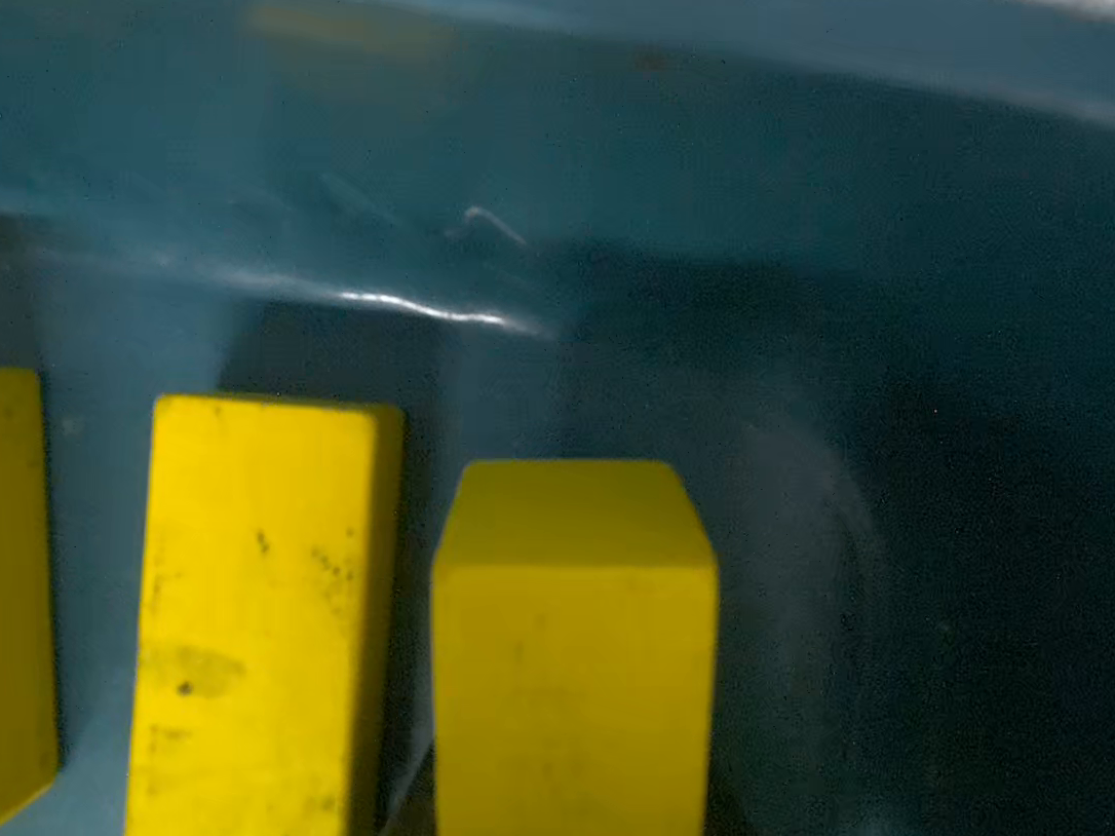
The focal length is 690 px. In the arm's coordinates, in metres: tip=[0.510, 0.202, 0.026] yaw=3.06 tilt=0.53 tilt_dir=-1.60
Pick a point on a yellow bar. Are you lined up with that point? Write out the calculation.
Yellow bar: at (570, 713)
Going straight down, the gripper lands at: (571, 768)
Gap right in the picture: about 0.000 m
Gap up in the picture: about 0.019 m
Picture right, in the arm's axes = (cos(yaw), sin(yaw)) = (cos(3.06), sin(3.06)) = (-0.997, 0.082)
Picture up, in the arm's axes = (-sin(yaw), cos(yaw)) = (-0.082, -0.997)
Move = gap right * picture right + gap up * picture up = 0.000 * (-0.997, 0.082) + 0.019 * (-0.082, -0.997) = (-0.002, -0.019) m
Goal = tip + move = (0.510, 0.202) + (-0.002, -0.019) = (0.508, 0.183) m
Distance to move = sqrt((-0.002)^2 + (-0.019)^2) = 0.019 m
Lined up (within 0.02 m)? 0.019 < 0.02, so yes
